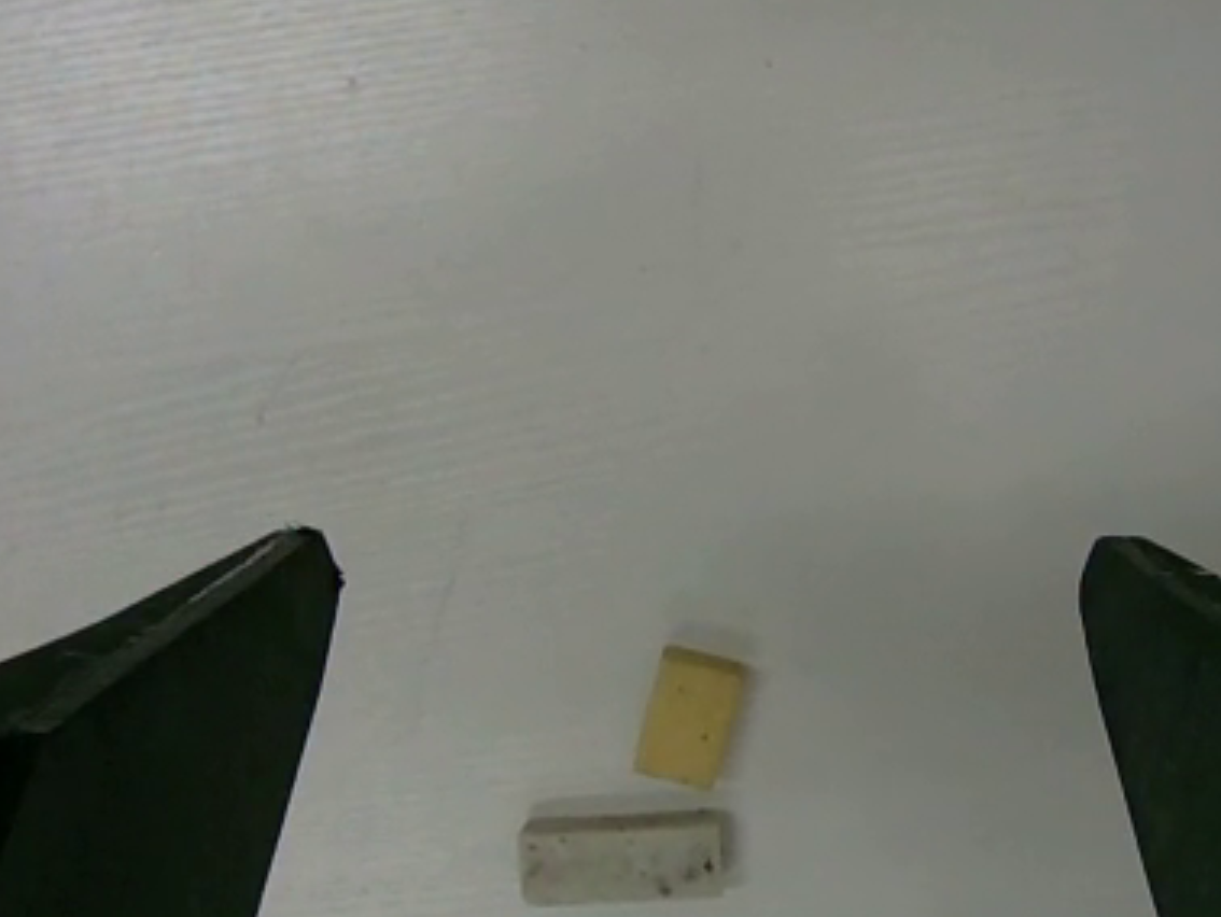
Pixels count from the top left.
<question>Estimate the pale speckled eraser at (663, 857)'s real width, not how big it looks in the image. (Unit: cm)</question>
<answer>2.3</answer>
<question>Compute the real length of the yellowish eraser at (692, 711). (Unit: cm)</question>
<answer>3.4</answer>
<question>How long is the pale speckled eraser at (663, 857) physically, in cm?</question>
<answer>5.3</answer>
